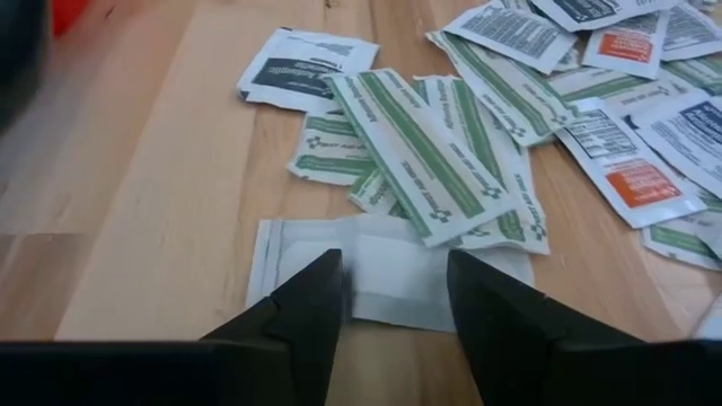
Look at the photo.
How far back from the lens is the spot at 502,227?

The depth of the spot at 502,227 is 103 millimetres.

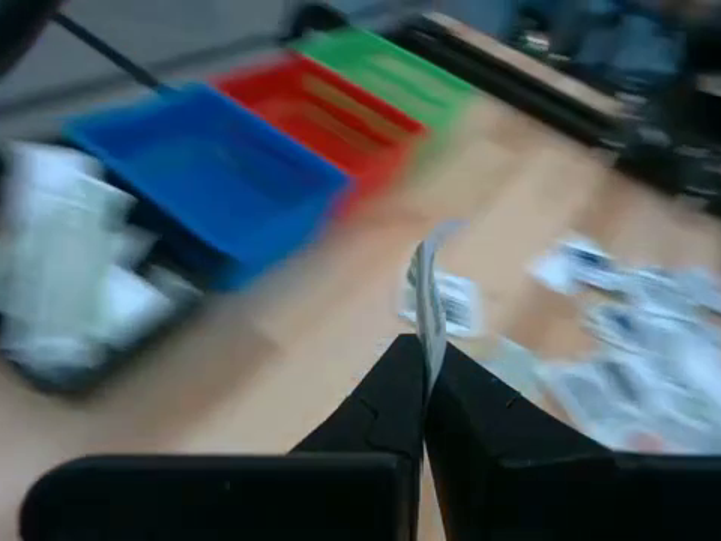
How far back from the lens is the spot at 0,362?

The depth of the spot at 0,362 is 260 millimetres.

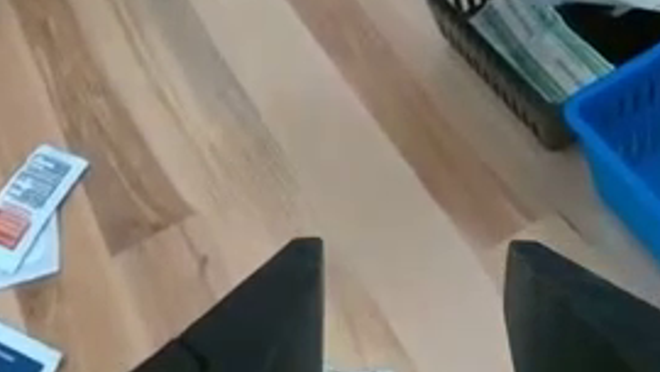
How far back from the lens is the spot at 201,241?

The depth of the spot at 201,241 is 344 millimetres.

